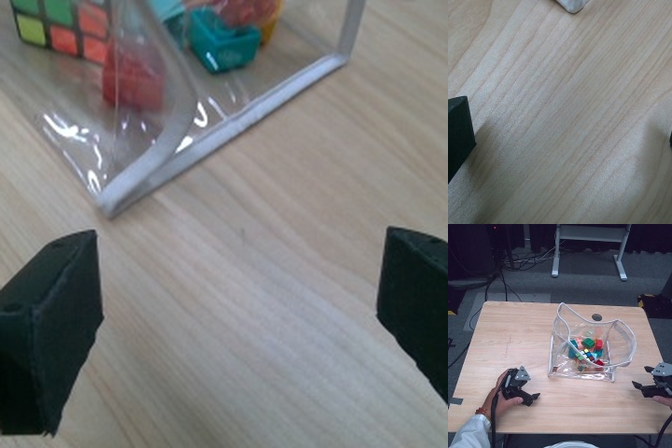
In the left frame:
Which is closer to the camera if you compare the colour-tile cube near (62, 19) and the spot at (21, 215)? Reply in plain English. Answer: Looking at the colour-tile cube near (62, 19) and the spot at (21, 215), the camera sits closer to the spot at (21, 215).
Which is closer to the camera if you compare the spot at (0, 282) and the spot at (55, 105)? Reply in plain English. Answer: Looking at the spot at (0, 282) and the spot at (55, 105), the camera sits closer to the spot at (0, 282).
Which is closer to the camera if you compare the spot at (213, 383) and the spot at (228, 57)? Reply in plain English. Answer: Looking at the spot at (213, 383) and the spot at (228, 57), the camera sits closer to the spot at (213, 383).
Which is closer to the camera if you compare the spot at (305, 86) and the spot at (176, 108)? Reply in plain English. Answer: Looking at the spot at (305, 86) and the spot at (176, 108), the camera sits closer to the spot at (176, 108).
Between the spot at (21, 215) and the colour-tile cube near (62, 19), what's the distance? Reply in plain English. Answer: The distance from the spot at (21, 215) to the colour-tile cube near (62, 19) is 10.9 centimetres.
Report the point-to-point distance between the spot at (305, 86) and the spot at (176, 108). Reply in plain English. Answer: In the real scene, the spot at (305, 86) and the spot at (176, 108) are separated by 12.4 centimetres, point to point.
